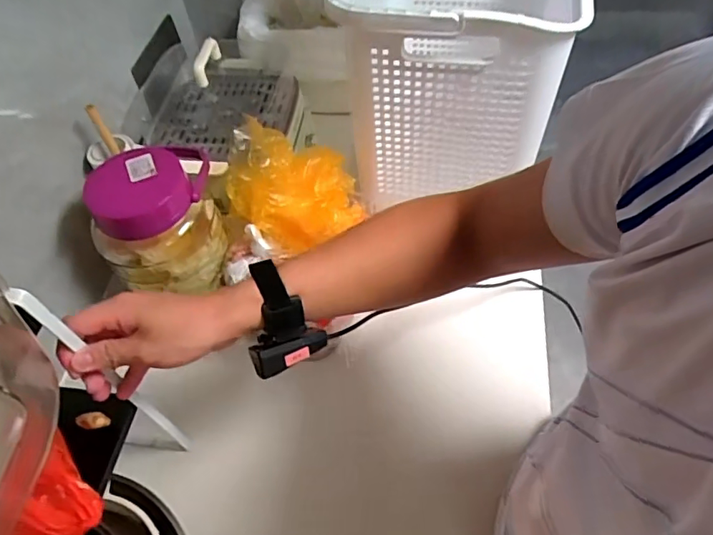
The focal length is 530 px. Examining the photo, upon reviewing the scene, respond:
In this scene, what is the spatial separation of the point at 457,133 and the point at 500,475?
1.448 feet

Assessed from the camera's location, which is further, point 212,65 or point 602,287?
point 212,65

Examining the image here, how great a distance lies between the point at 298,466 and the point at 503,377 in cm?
29.2

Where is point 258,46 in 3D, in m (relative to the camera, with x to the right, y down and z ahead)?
(-0.163, -0.369, 0.884)

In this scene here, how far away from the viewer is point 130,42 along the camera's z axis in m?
0.85

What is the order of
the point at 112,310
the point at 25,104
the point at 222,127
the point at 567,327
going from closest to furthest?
the point at 112,310, the point at 25,104, the point at 222,127, the point at 567,327

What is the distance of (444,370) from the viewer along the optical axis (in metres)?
0.70

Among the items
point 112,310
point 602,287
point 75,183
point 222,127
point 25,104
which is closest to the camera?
point 602,287

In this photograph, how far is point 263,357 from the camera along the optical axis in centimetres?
47.6

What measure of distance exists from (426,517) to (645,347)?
0.50 meters

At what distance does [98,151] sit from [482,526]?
2.330 feet

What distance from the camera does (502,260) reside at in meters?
0.45

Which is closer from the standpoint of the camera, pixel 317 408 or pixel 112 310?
pixel 112 310

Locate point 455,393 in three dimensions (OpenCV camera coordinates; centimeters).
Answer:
(13.1, 16.6, 69.9)

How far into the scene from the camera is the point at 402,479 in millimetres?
682

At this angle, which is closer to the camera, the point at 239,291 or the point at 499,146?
the point at 239,291

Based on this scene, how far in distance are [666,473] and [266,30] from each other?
887mm

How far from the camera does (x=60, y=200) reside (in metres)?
0.69

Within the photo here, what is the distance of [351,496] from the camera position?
2.233ft

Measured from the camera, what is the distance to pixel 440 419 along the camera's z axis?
2.270ft

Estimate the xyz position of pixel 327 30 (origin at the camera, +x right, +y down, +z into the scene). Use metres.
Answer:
(-0.048, -0.394, 0.878)

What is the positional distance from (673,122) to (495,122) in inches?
15.62

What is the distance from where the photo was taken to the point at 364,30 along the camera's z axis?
58.6 cm
